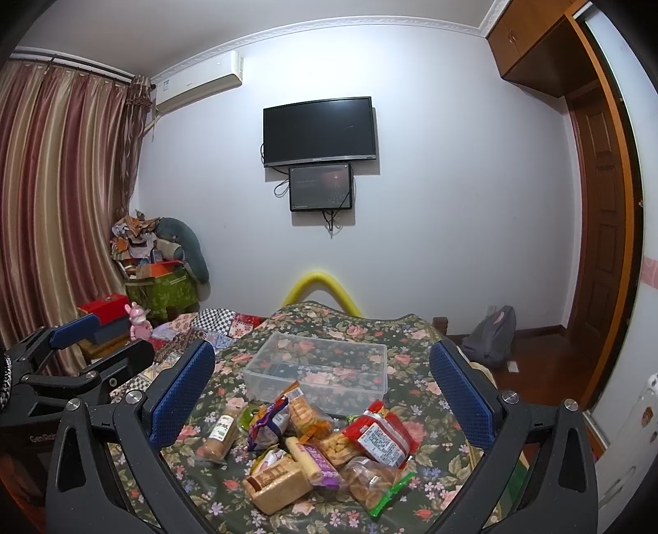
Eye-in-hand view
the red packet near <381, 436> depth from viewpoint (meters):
0.3
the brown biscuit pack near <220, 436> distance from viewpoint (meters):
0.3
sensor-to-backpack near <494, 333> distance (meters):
1.2
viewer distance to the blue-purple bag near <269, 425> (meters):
0.3
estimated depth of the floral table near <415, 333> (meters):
0.7
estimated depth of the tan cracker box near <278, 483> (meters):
0.2
